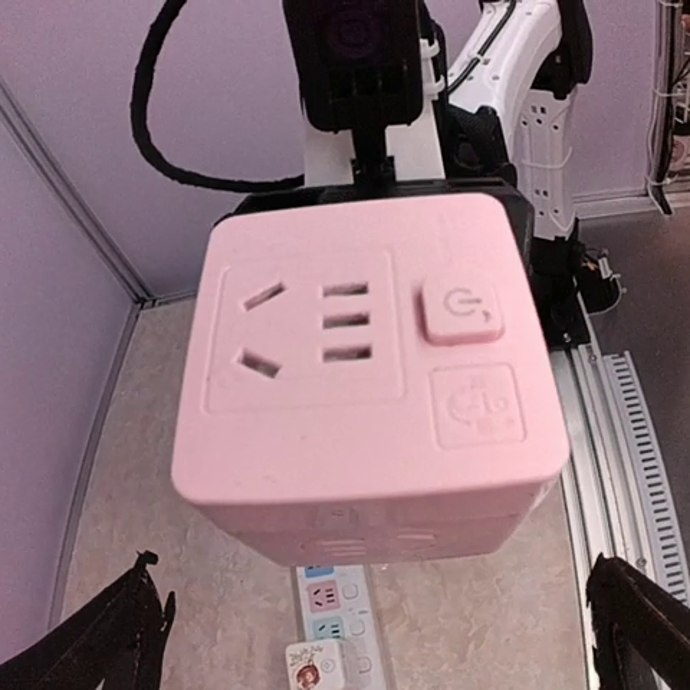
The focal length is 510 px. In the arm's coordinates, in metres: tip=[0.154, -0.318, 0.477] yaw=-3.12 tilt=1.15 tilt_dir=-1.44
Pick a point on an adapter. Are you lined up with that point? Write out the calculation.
Adapter: pixel (371, 408)
Spot straight below the gripper: (483, 669)
Gap right in the image: about 0.010 m, ignoring height (the point only appears left of the landing spot because of the viewpoint)
Gap up in the image: about 0.019 m
Image right, in the arm's axes = (cos(yaw), sin(yaw)) = (cos(-3.12), sin(-3.12)) = (-1.000, -0.022)
Image up, in the arm's axes = (-sin(yaw), cos(yaw)) = (0.022, -1.000)
Move = gap right * image right + gap up * image up = 0.010 * (-1.000, -0.022) + 0.019 * (0.022, -1.000) = (-0.010, -0.019) m
New position = tip + move = (0.154, -0.318) + (-0.010, -0.019) = (0.144, -0.337) m
Distance to move = sqrt((-0.010)^2 + (-0.019)^2) = 0.021 m
Lined up (within 0.02 m)? 0.021 >= 0.02, so no
